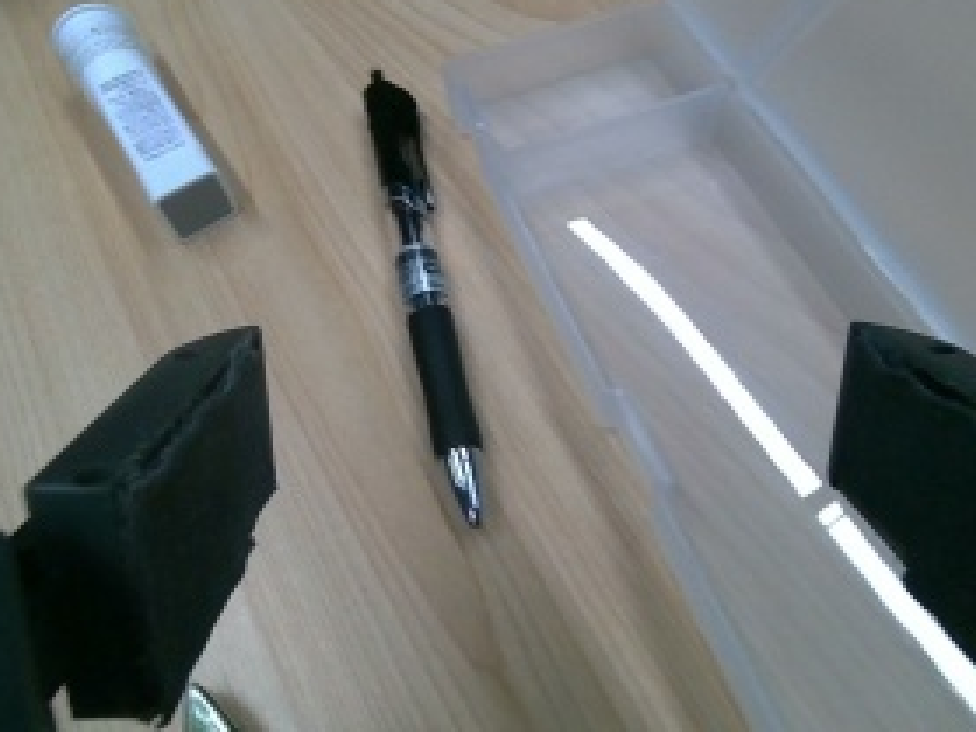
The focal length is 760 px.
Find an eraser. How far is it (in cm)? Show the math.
Location: (141, 120)
Opposite edges: (112, 134), (174, 95)
Apparent size = sqrt((174 - 112)^2 + (134 - 95)^2) = 73 px
True size ≈ 2.1 cm
Distance from the camera = focal length * true size / apparent size = 760 * 2.1 / 73 = 21.9 cm
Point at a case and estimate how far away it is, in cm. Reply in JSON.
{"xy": [869, 187], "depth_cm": 19.6}
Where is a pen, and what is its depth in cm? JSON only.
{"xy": [421, 285], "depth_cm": 19.1}
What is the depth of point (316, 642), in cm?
15.8
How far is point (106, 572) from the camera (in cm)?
6.4
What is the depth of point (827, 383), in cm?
17.9
